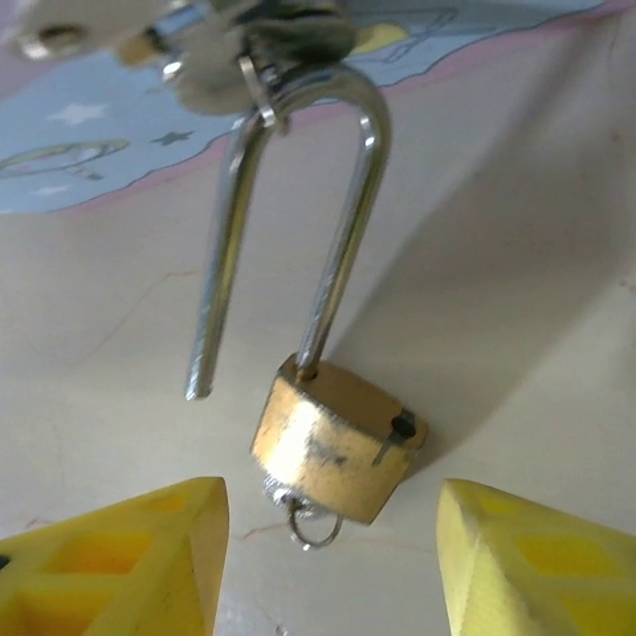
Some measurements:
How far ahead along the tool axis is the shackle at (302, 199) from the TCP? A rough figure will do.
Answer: 4 cm
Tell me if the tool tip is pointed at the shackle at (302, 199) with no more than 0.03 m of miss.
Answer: no
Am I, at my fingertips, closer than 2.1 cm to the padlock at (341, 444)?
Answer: yes
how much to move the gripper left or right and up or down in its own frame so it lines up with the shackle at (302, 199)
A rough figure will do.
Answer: left: 1 cm, up: 5 cm
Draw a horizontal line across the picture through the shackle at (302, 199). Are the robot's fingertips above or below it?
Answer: below
